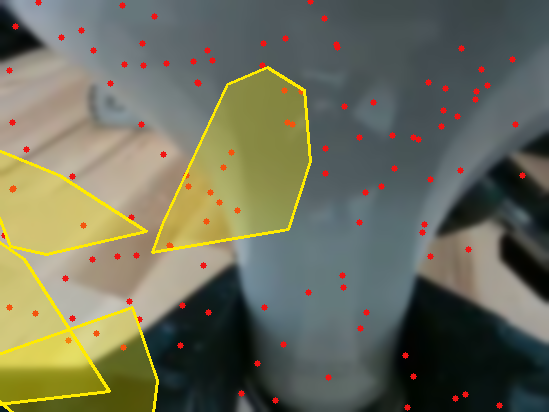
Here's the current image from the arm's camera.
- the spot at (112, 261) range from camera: 0.211 meters.
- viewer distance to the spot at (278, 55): 0.051 meters.
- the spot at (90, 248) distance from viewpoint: 0.217 meters.
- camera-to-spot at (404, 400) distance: 0.090 meters.
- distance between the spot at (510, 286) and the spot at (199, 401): 0.212 meters.
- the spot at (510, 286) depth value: 0.230 meters.
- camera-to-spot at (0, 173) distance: 0.259 meters.
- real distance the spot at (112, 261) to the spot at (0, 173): 0.108 meters.
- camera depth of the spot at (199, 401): 0.064 meters.
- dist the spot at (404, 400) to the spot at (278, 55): 0.073 meters.
